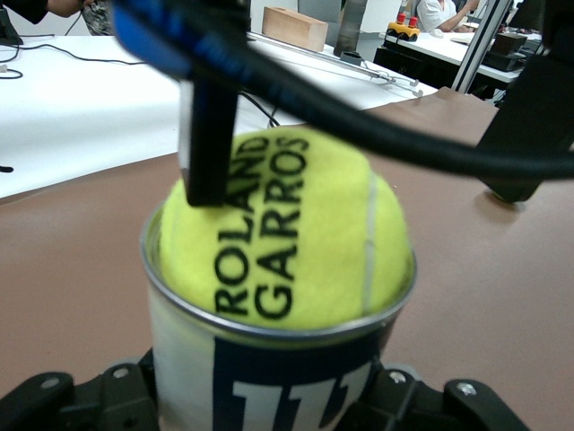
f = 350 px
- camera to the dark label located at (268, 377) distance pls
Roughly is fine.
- Depth: 7 cm.
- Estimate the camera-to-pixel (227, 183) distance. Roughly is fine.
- It's about 7 cm away.
